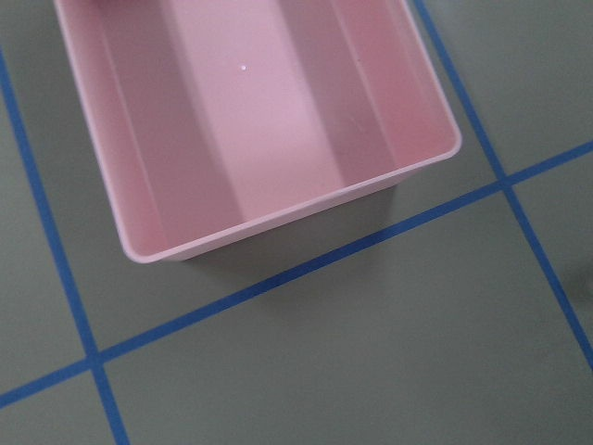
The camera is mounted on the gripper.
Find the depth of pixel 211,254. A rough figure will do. 37 centimeters
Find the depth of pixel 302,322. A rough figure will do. 37 centimeters
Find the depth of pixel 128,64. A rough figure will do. 39 centimeters
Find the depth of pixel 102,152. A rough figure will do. 29 centimeters
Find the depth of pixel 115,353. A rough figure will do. 35 centimeters
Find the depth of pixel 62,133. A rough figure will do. 38 centimeters
